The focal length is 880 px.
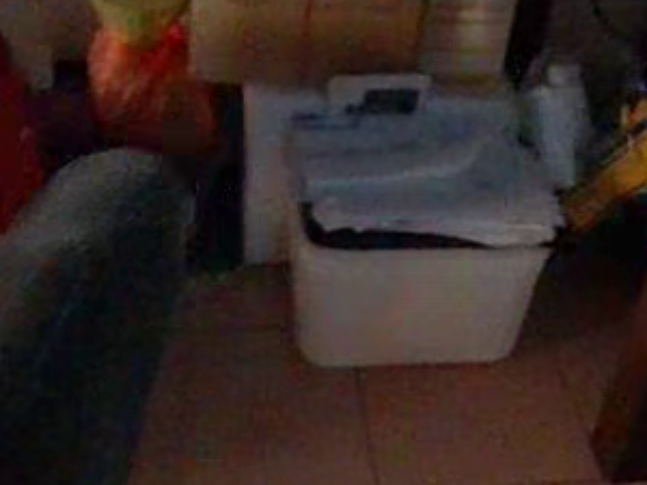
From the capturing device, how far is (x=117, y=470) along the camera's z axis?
0.274ft

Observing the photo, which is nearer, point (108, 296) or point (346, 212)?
point (108, 296)

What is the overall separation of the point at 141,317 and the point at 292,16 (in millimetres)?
1075

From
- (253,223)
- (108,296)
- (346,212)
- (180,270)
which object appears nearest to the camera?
(108,296)

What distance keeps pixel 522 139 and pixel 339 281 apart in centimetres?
35.0

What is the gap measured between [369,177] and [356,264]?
0.105 meters

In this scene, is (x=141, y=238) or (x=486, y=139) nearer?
(x=141, y=238)

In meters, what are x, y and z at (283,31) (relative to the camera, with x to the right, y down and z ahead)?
(-0.052, -0.276, 1.132)

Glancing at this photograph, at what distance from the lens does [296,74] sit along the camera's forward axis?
3.863ft

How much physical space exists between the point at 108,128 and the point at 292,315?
36.3 centimetres

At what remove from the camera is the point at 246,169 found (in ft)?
4.053

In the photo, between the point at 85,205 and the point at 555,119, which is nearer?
the point at 85,205

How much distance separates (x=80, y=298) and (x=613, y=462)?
1.070 meters

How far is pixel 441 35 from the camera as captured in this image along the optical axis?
1191mm

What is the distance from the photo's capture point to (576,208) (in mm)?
1233

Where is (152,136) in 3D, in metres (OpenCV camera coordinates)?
(-0.236, -0.148, 1.230)

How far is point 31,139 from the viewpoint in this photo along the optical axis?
0.853 m

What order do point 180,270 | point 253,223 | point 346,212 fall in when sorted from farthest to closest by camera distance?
point 253,223, point 346,212, point 180,270

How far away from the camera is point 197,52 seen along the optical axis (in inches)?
44.94

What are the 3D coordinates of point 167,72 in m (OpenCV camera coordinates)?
(-0.210, -0.230, 1.186)

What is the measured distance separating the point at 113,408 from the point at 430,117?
1122 mm

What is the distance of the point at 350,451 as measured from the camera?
1076 mm

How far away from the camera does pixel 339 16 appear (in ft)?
3.696
